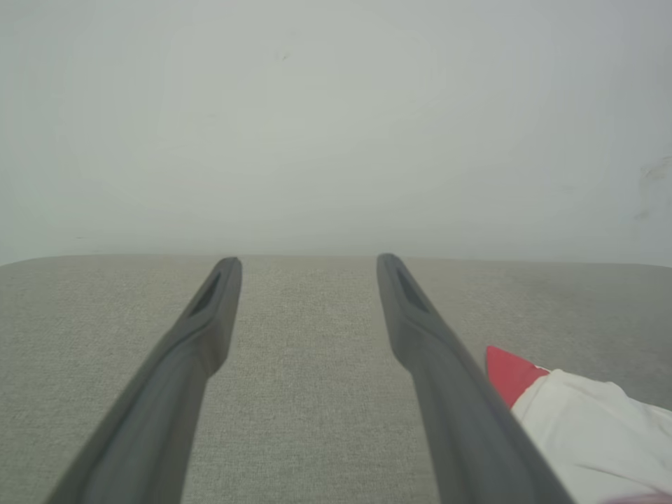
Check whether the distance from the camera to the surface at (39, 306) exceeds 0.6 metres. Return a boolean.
False
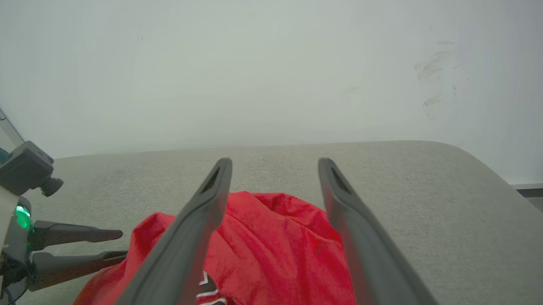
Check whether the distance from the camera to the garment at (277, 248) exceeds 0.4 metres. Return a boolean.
False
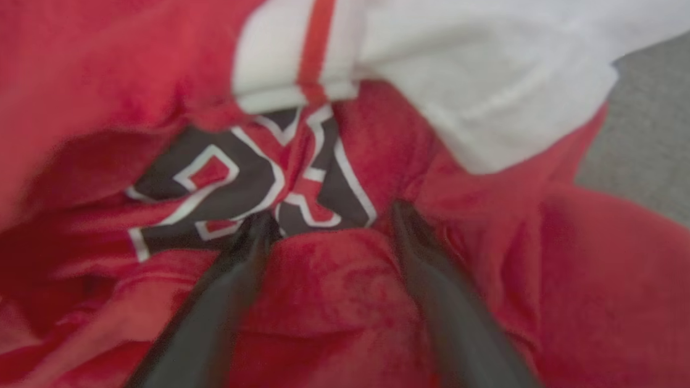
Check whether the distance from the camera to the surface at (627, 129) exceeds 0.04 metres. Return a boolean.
True
